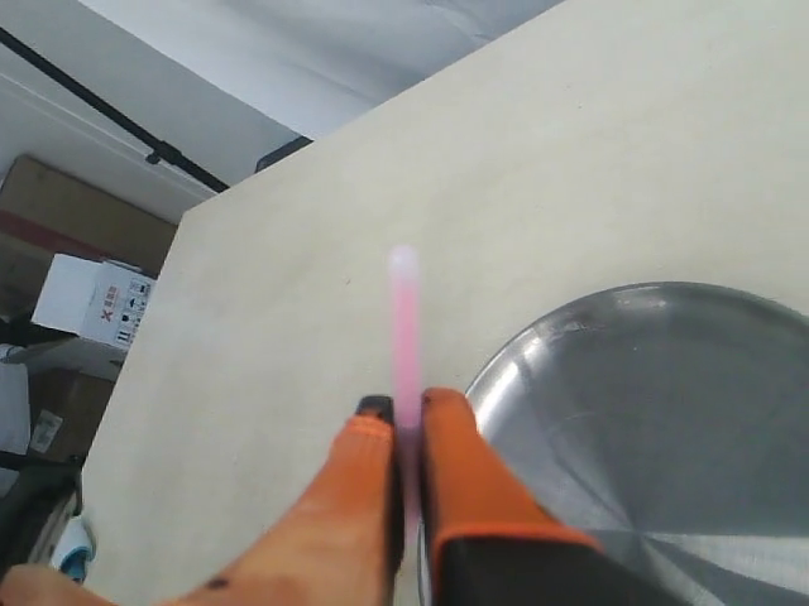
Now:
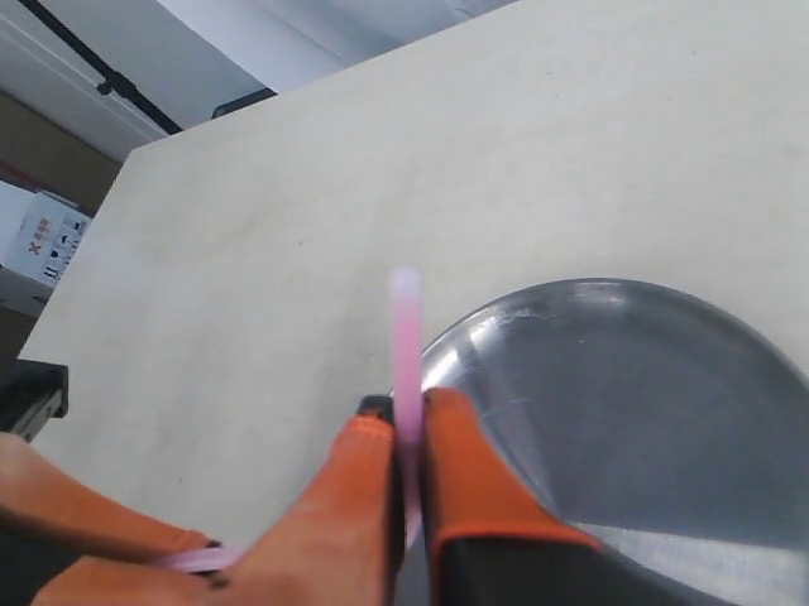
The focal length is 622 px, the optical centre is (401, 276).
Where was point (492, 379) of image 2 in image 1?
[549, 396]
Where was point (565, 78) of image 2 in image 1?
[587, 89]
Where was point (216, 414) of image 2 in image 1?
[288, 457]
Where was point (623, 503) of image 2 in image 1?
[697, 509]
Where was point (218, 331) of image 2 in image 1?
[281, 376]
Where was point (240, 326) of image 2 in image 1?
[302, 368]
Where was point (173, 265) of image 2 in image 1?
[234, 317]
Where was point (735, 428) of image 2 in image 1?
[802, 421]
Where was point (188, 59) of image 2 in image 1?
[228, 119]
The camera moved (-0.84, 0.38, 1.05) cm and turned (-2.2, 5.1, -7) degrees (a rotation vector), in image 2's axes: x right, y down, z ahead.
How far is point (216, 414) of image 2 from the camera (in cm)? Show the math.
Match in image 1: (288, 457)
Lens distortion: small
With the camera's turn undone = (288, 457) rotated by (2.2, -5.1, 7) degrees = (211, 416)
Disparity in x = 211 - 216 = -5 px, too small to triangulate
Depth ≈ 54.9 cm
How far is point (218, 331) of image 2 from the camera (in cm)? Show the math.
Match in image 1: (281, 376)
Lens distortion: small
With the camera's turn undone = (281, 376) rotated by (2.2, -5.1, 7) degrees = (213, 335)
Disparity in x = 213 - 218 = -5 px, too small to triangulate
Depth ≈ 61.3 cm
